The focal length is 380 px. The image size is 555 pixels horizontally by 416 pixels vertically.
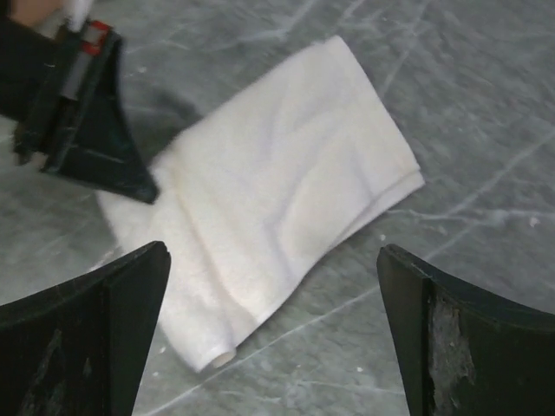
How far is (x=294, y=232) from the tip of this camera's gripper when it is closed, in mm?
148

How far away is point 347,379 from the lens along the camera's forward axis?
293 mm

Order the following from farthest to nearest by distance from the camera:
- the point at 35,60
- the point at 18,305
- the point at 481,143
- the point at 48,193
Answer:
the point at 481,143 → the point at 48,193 → the point at 35,60 → the point at 18,305

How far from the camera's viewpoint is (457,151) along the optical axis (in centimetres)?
34.2

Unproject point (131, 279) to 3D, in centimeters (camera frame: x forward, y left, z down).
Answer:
(11.6, 4.5, 2.2)

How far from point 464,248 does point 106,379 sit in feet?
0.991

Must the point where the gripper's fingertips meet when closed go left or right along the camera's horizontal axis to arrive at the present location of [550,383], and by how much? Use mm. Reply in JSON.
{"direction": "right", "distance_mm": 42}

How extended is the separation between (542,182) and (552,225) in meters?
0.041

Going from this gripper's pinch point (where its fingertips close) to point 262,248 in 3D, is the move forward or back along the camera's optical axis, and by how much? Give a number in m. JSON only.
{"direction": "forward", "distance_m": 0.144}

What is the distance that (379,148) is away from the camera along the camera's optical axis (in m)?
0.314

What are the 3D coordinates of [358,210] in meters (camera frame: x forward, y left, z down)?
(0.300, -0.065, 0.002)

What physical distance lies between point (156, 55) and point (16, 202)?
178mm

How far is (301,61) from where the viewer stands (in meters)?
0.319

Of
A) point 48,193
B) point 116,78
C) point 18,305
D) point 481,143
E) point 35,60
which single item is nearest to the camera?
point 18,305

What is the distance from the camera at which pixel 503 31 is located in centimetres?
37.5

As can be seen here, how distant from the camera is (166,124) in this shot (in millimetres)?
339

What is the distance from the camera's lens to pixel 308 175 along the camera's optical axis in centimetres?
30.8

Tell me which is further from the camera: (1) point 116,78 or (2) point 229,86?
(2) point 229,86

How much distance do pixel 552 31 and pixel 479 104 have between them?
12.4 cm

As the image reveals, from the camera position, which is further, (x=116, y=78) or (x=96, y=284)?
(x=116, y=78)

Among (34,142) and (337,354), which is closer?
(34,142)

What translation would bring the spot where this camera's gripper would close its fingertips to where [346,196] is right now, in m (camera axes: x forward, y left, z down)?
(0.154, -0.058, -0.027)

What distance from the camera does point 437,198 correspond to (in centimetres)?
33.0

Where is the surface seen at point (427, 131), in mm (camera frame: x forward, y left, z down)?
(346, -140, -71)

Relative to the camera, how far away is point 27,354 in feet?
0.233

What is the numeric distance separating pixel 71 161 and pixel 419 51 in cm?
32.4

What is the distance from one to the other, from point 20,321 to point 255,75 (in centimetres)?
31.8
